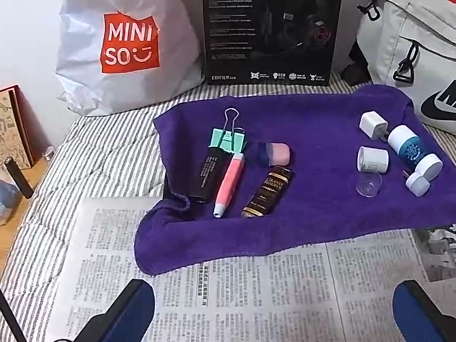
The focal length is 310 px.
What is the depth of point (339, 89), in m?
0.507
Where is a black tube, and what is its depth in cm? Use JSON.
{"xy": [211, 172], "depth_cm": 33.4}
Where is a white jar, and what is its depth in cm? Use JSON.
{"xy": [373, 160], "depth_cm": 33.8}
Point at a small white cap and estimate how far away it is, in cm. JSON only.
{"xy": [418, 183], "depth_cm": 32.3}
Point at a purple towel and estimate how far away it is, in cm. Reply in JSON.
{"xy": [319, 220], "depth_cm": 27.4}
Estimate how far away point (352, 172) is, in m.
0.357
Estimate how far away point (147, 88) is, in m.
0.411
